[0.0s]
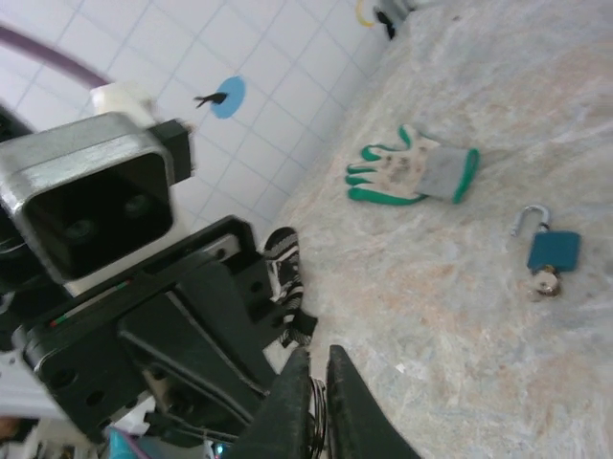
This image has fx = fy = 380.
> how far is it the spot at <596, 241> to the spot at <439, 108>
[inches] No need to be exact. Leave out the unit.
12
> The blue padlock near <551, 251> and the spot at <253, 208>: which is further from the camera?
spot at <253, 208>
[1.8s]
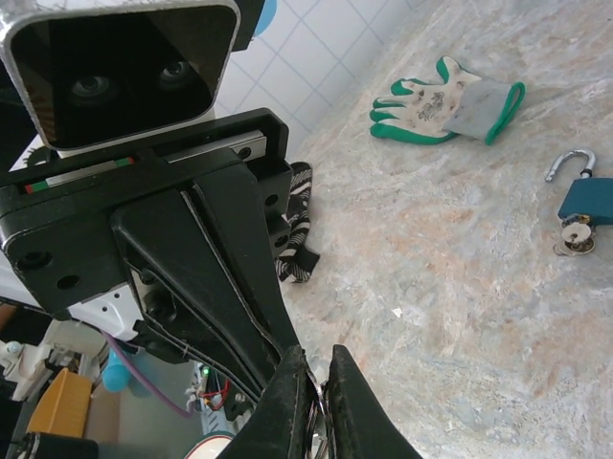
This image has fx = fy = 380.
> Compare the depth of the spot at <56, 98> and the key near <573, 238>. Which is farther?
key near <573, 238>
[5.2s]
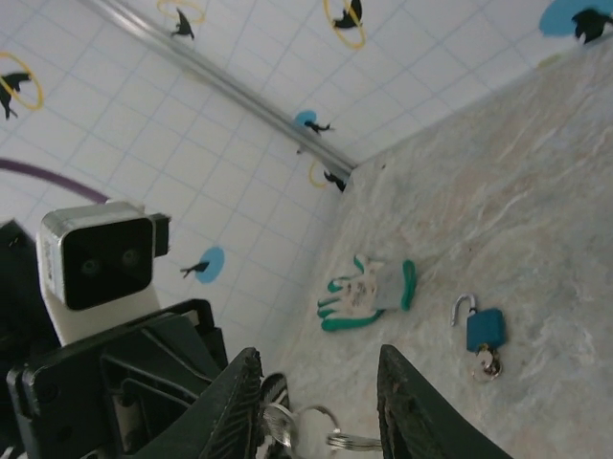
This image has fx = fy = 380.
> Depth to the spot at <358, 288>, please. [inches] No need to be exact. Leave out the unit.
23
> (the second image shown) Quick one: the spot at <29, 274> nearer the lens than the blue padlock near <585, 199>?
Yes
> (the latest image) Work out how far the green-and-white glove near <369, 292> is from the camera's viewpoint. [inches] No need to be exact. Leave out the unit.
22
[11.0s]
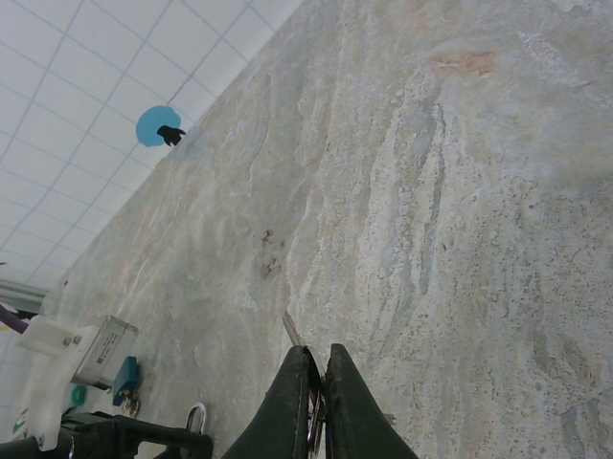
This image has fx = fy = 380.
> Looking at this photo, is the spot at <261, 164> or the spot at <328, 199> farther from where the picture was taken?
spot at <261, 164>
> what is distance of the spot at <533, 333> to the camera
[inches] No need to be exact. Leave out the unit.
7
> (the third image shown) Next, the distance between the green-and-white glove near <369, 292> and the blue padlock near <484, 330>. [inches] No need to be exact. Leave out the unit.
9
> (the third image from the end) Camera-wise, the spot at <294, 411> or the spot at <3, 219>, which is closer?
spot at <294, 411>
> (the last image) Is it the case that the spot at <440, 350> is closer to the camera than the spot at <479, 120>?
Yes
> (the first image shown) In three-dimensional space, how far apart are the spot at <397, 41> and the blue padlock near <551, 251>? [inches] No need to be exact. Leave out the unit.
22
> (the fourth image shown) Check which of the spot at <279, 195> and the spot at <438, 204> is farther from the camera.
spot at <279, 195>
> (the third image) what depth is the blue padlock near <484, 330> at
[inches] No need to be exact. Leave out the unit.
14
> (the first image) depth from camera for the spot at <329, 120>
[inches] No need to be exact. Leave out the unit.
32
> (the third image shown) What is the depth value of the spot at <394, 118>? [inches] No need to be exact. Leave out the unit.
30
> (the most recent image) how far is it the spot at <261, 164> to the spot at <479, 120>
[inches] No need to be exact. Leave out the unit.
9
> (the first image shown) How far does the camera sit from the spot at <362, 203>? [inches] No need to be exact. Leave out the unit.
23
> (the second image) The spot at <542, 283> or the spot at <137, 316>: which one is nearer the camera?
spot at <542, 283>
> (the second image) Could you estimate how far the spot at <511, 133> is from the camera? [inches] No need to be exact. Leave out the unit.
15
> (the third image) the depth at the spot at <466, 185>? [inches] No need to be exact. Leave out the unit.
20
